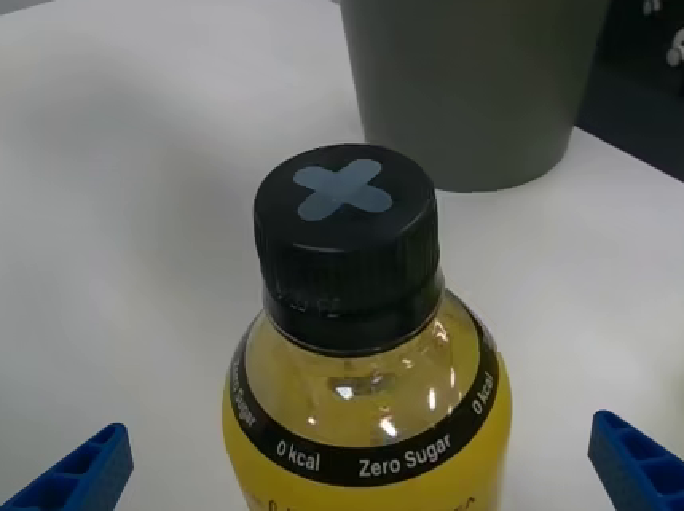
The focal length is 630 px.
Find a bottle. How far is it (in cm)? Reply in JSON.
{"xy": [369, 432], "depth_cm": 11.1}
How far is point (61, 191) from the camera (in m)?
0.470
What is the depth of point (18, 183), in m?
0.481
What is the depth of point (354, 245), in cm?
9.3
